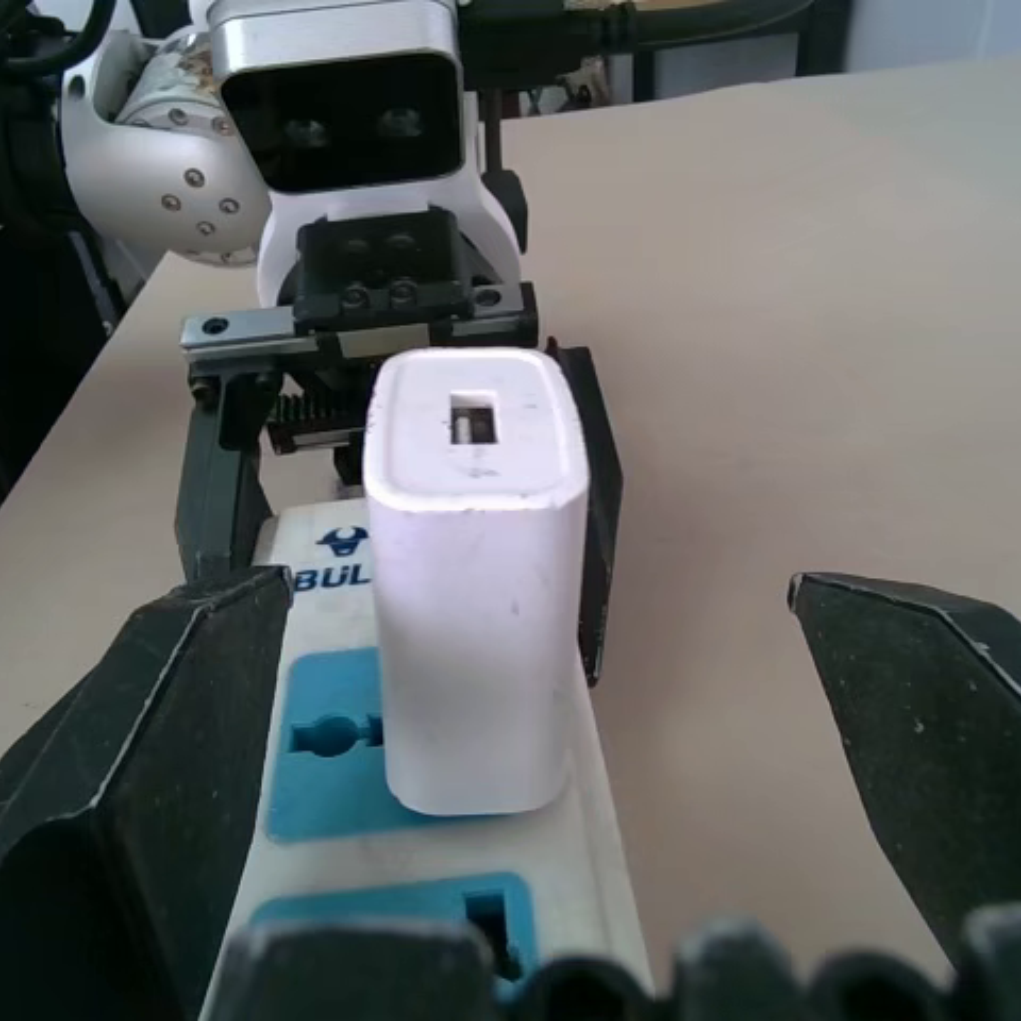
Whats the length of the white charger
[millimetres] Say it as you would aloud. Sixty-one millimetres
Could you tell me the width of the white charger (millimetres)? Say it as you would aloud. Twenty-three millimetres
What distance is the white charger from the camera at (millimetres)? Say it as you would aloud. Ninety-three millimetres
